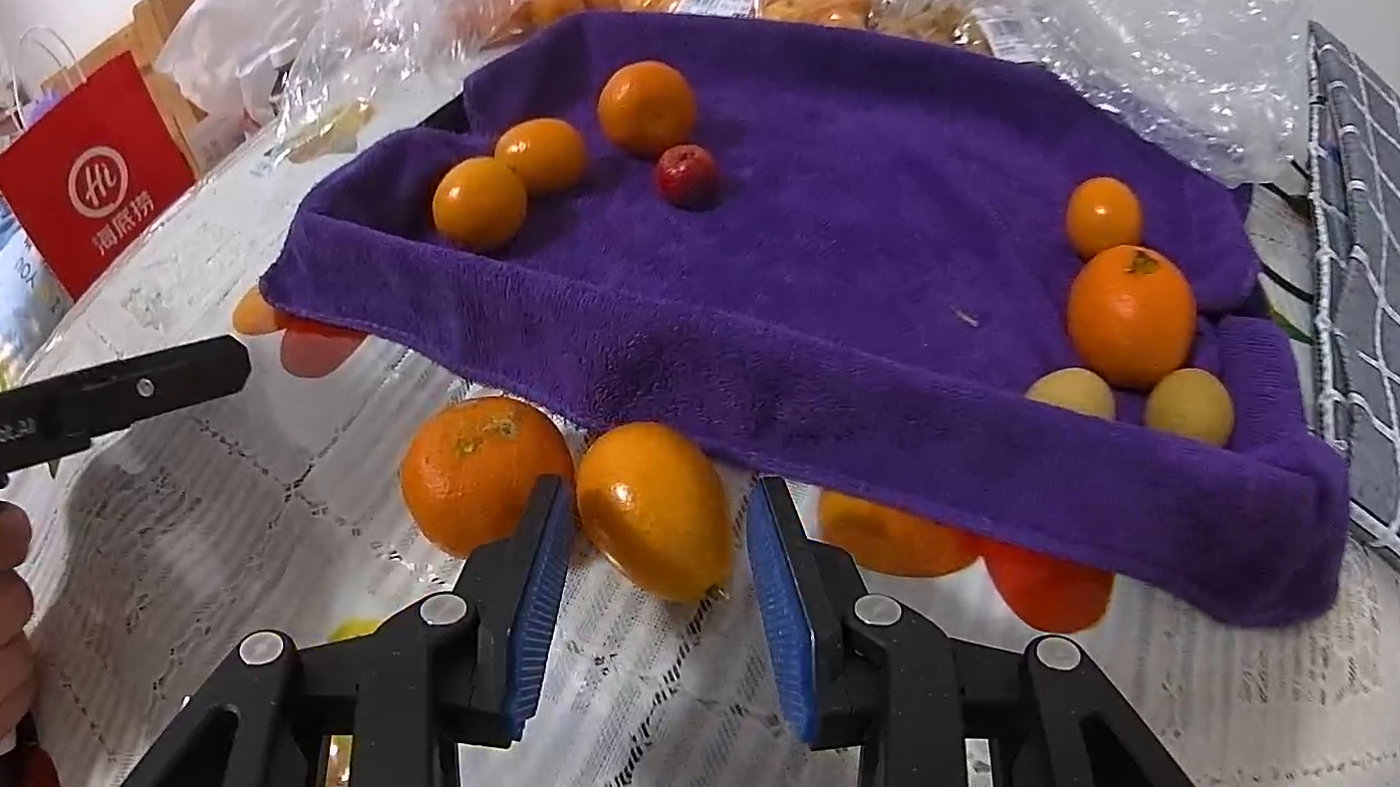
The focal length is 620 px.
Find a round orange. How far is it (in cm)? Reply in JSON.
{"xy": [479, 472], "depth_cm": 12.9}
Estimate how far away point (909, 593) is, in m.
0.13
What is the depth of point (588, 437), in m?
0.17
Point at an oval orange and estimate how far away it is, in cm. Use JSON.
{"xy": [653, 507], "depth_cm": 11.1}
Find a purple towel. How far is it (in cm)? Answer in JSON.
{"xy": [848, 277], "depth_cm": 19.2}
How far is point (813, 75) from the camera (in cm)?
27.5
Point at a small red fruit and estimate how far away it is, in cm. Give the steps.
Pixel: (685, 175)
Endpoints: (687, 143), (687, 207)
Span in the image = 207 - 143 = 64 px
True span: about 2.4 cm
Depth = focal length * true span / span in the image = 620 * 2.4 / 64 = 23.2 cm
